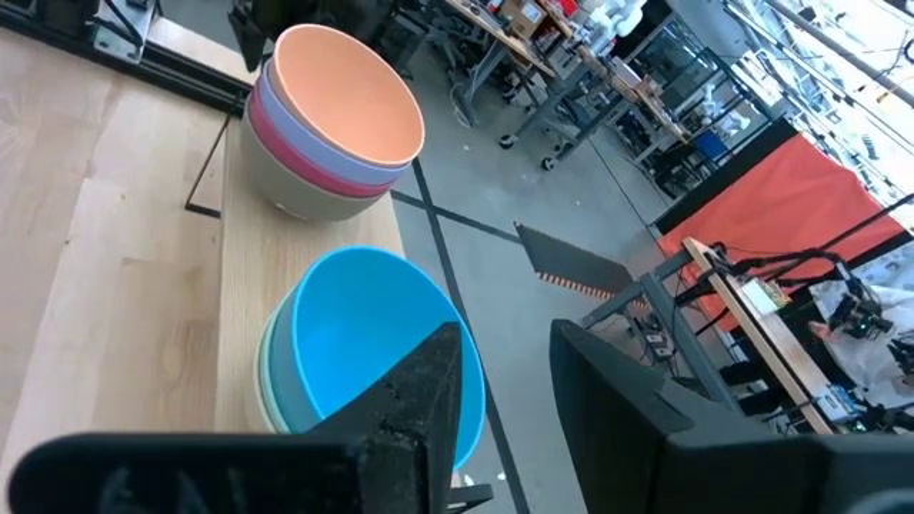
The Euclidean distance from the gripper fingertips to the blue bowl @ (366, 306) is 9 in.
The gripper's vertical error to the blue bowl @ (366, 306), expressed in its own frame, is 4 in down.
